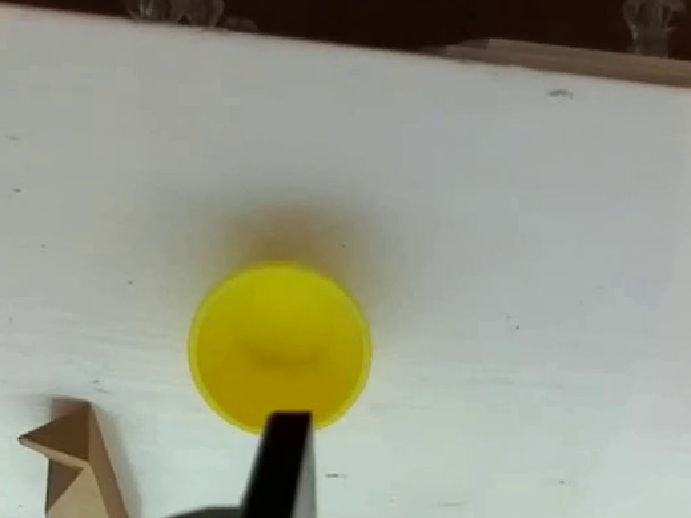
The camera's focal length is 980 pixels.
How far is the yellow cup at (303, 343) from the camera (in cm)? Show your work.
Actual size ≈ 5.8 cm
Endpoints: (190, 353), (369, 338)
Apparent size = √((369 - 190)² + (353 - 338)²) = 180 px
Distance = focal length × actual size / apparent size = 980 × 5.8 / 180 = 31.6 cm
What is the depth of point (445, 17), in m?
1.002
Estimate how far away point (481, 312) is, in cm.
34.9
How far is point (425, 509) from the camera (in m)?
0.370
